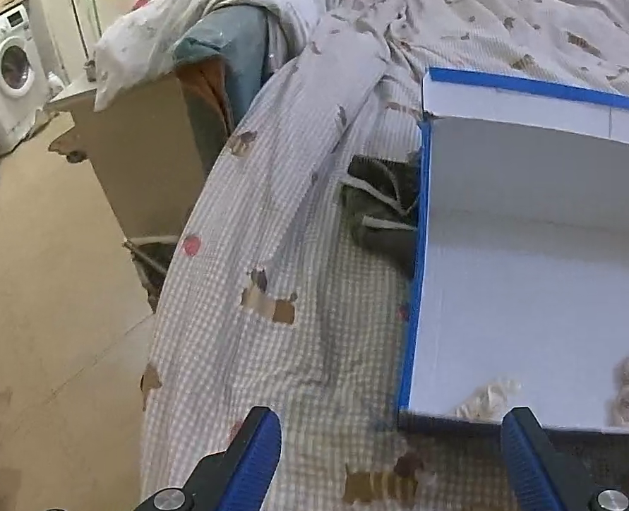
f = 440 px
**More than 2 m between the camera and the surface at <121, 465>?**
nope

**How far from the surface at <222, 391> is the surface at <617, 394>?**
Just about 0.349 m.

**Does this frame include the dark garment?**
yep

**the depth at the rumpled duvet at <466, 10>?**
1.024 m.

